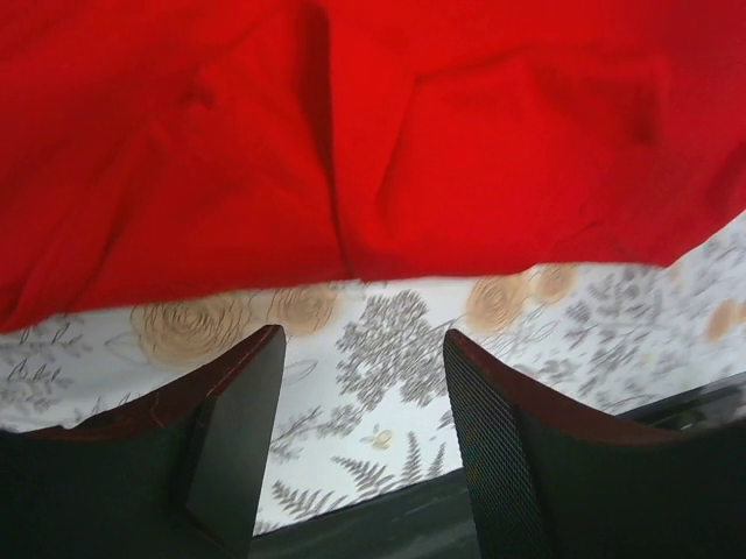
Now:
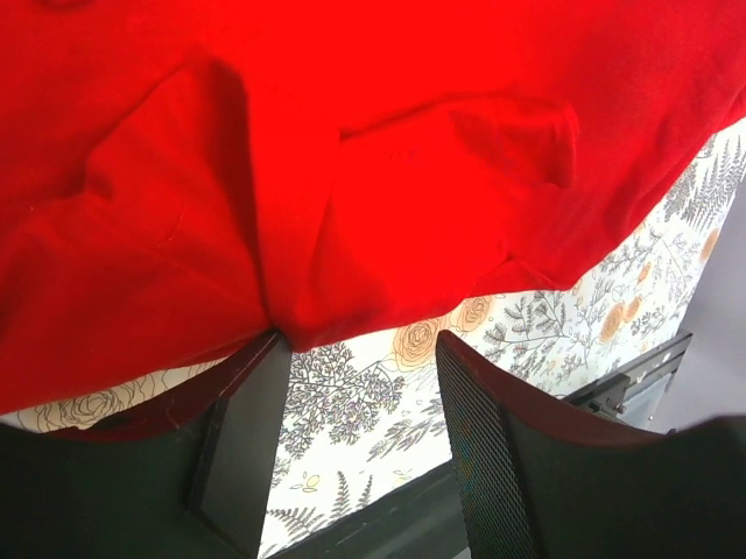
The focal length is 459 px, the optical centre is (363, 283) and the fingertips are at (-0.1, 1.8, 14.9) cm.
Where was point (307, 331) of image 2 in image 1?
[375, 261]
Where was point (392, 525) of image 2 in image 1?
[463, 507]
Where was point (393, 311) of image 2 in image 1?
[461, 255]
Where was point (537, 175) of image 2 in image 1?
[623, 132]
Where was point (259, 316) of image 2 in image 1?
[334, 236]
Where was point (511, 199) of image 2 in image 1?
[593, 157]
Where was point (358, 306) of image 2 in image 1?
[426, 244]
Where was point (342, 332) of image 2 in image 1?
[410, 268]
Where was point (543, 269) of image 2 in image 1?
[634, 242]
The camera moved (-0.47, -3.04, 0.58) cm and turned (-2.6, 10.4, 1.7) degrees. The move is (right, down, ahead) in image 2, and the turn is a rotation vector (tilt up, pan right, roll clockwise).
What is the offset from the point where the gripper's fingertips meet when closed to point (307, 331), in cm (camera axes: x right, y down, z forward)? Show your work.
Same point in image 1: (375, 261)
Lens distortion: small
Without the rotation = (375, 261) rotated by (2.6, -10.4, -1.7) degrees = (290, 241)
Shift in y = 241 − 331 = -90 px
Pixels from centre = 241 − 283 = -42 px
Depth = (focal length × move down − pixels from centre × move ahead) / shift = (459 × (-3.04) − (-42) × 0.58) / (-90) = (-1395.36 − (-24.36)) / (-90) = -1371 / (-90) = 15.2 cm
Right of the camera = (x − centre x) × depth / focal length = (307 − 363) × 15.2 / 459 = -1.9 cm
Down from the camera = (y − centre y) × depth / focal length = (331 − 283) × 15.2 / 459 = 1.6 cm
Offset = (right, down, depth) − fingertips = (-1.9, 1.6, 15.2) − (-0.1, 1.8, 14.9) = (-1.8, -0.2, 0.3) cm
Would closing now pinch that exact spot? yes
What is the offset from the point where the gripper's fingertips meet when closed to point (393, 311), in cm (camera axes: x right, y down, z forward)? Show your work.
Same point in image 1: (461, 255)
Lens distortion: small
Without the rotation = (461, 255) rotated by (2.6, -10.4, -1.7) degrees = (375, 233)
Shift in y = 233 − 311 = -78 px
Pixels from centre = 233 − 283 = -50 px
Depth = (focal length × move down − pixels from centre × move ahead) / shift = (459 × (-3.04) − (-50) × 0.58) / (-78) = (-1395.36 − (-29)) / (-78) = -1366.36 / (-78) = 17.5 cm
Right of the camera = (x − centre x) × depth / focal length = (393 − 363) × 17.5 / 459 = 1.1 cm
Down from the camera = (y − centre y) × depth / focal length = (311 − 283) × 17.5 / 459 = 1.1 cm
Offset = (right, down, depth) − fingertips = (1.1, 1.1, 17.5) − (-0.1, 1.8, 14.9) = (1.2, -0.7, 2.6) cm
Would closing now pinch that exact spot? no
